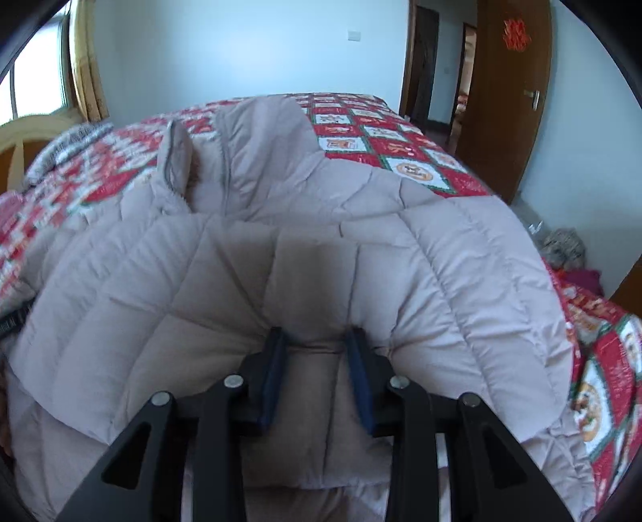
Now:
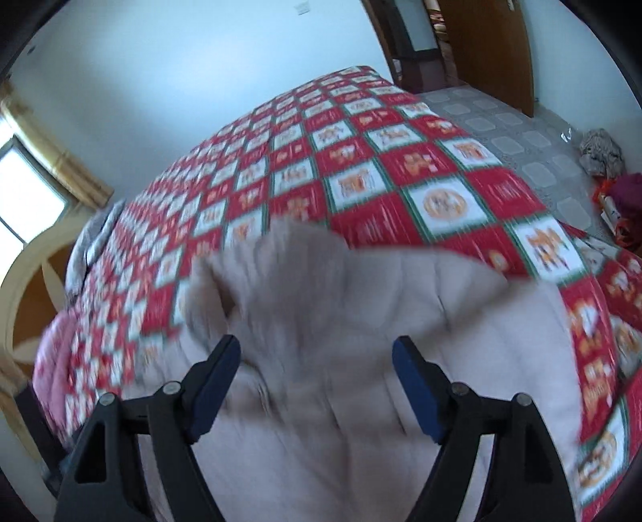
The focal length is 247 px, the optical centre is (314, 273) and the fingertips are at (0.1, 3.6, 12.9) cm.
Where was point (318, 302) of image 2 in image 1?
[282, 180]
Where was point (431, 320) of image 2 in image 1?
[389, 205]
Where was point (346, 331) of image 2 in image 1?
[303, 197]
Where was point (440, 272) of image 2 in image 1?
[404, 184]
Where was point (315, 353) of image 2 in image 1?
[266, 207]
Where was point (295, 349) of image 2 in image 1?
[246, 203]
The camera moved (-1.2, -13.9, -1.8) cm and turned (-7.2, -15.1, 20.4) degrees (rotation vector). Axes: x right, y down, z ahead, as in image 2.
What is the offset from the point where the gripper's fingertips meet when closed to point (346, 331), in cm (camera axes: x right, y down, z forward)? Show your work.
In image 1: (303, 197)
Lens distortion: small
With the camera's turn undone = (303, 197) rotated by (7.2, 15.1, -20.4) degrees = (335, 159)
Disparity in y = 159 - 331 = -172 px
Pixels from centre = 159 - 273 = -114 px
Depth = (focal length * move down - pixels from centre * move ahead) / disparity = (247 * (-13.9) - (-114) * (-1.8)) / (-172) = (-3433.3 - 205.2) / (-172) = -3638.5 / (-172) = 21.2 cm
Right of the camera = (x - centre x) * depth / focal length = (346 - 314) * 21.2 / 247 = 2.7 cm
Down from the camera = (y - centre y) * depth / focal length = (331 - 273) * 21.2 / 247 = 5.0 cm
From the fingertips = (right, down, depth) - fingertips = (2.7, 5.0, 21.2) - (0.1, 3.6, 12.9) = (2.6, 1.4, 8.3) cm
Would the fingertips close on that exact spot? no
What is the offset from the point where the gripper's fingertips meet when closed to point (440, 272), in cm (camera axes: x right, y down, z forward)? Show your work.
In image 1: (404, 184)
Lens distortion: too large to triangulate
Estimated depth: about 19.0 cm
Right of the camera: about 10.7 cm
Down from the camera: about -0.2 cm
From the fingertips = (right, down, depth) - fingertips = (10.7, -0.2, 19.0) - (0.1, 3.6, 12.9) = (10.6, -3.8, 6.1) cm
Would the fingertips close on that exact spot? no
